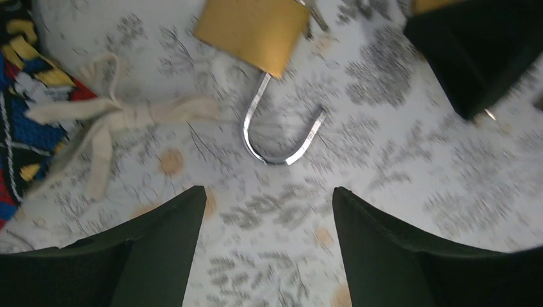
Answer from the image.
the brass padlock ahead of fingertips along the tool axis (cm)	10.2
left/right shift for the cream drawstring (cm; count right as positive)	-10.8
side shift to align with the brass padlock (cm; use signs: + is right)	-1.1
